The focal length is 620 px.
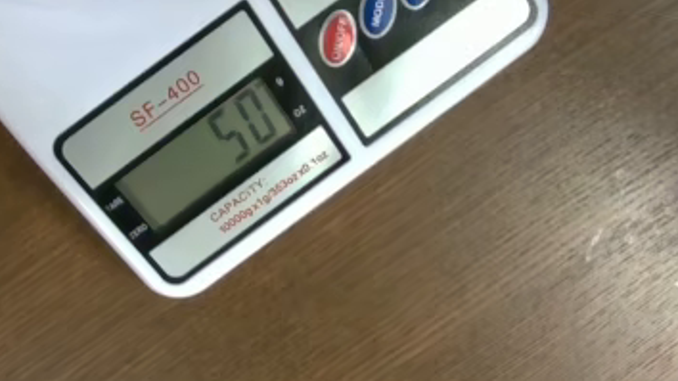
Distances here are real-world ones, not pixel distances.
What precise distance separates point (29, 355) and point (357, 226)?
4.62 inches

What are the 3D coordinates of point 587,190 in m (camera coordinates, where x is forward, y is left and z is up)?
(0.229, -0.089, 0.000)

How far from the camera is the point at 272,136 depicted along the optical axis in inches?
7.33

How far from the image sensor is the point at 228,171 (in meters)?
0.185

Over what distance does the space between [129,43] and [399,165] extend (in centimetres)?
9.5

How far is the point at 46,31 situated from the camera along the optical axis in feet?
0.538

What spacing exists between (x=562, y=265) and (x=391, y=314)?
0.066m

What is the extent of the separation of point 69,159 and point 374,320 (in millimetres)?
114

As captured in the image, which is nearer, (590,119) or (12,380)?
(12,380)

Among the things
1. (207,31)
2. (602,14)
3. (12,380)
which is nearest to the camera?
(207,31)

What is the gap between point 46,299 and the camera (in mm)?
197

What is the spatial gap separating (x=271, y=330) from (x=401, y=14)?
111mm

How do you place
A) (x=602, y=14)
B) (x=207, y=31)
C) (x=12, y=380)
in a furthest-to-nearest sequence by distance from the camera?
(x=602, y=14) → (x=12, y=380) → (x=207, y=31)

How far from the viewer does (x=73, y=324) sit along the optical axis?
200 mm

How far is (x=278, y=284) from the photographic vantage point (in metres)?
0.211

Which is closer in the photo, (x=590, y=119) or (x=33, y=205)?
(x=33, y=205)

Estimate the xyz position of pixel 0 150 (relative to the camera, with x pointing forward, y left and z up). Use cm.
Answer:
(18.8, 10.4, 1.2)

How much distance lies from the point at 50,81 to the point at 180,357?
0.099 metres

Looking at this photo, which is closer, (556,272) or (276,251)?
(276,251)

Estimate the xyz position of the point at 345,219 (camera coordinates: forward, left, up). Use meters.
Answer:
(0.213, -0.002, -0.010)

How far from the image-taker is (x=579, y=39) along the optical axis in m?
0.220

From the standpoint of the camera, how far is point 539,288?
231 mm

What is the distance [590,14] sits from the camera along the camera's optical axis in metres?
0.220
